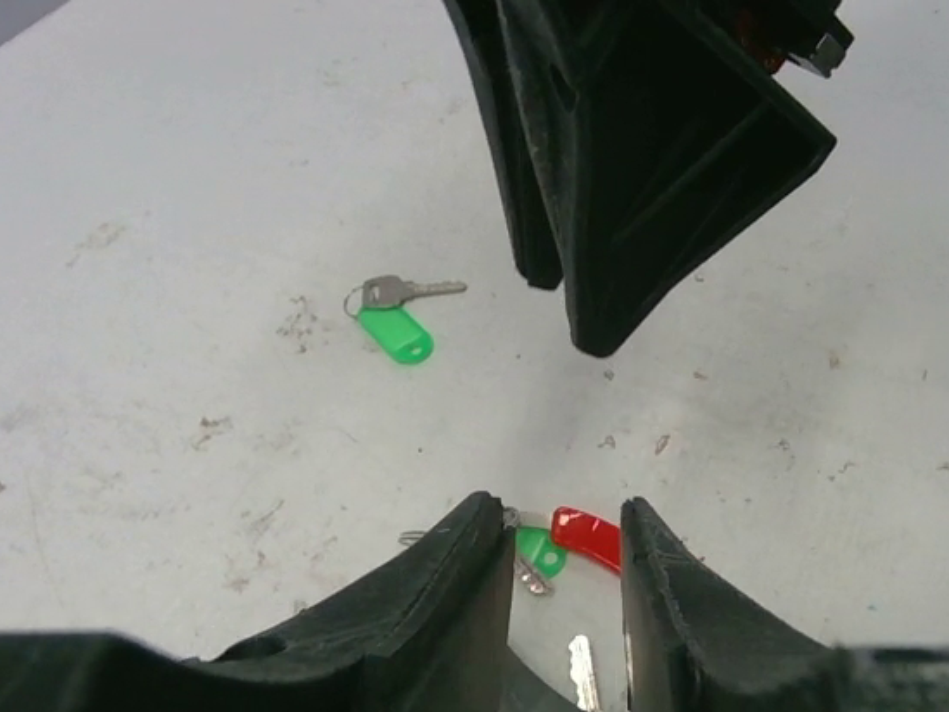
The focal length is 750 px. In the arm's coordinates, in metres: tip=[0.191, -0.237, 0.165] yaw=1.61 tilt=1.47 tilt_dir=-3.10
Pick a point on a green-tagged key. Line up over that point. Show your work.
Green-tagged key: pixel (388, 324)
Going straight down, the gripper lands at: (575, 700)
Offset right in the image ≈ -0.097 m
Offset up in the image ≈ 0.181 m
Image right, in the arm's axes = (cos(yaw), sin(yaw)) = (cos(1.61), sin(1.61)) = (-0.039, 0.999)
Image up, in the arm's axes = (-sin(yaw), cos(yaw)) = (-0.999, -0.039)
Move = offset right · image right + offset up · image up = -0.097 · (-0.039, 0.999) + 0.181 · (-0.999, -0.039) = (-0.177, -0.104) m
Goal = tip + move = (0.191, -0.237) + (-0.177, -0.104) = (0.014, -0.341) m
Distance to move = √((-0.177)² + (-0.104)²) = 0.205 m
Lined up before the move (within 0.02 m)? 0.205 ≥ 0.02, so no
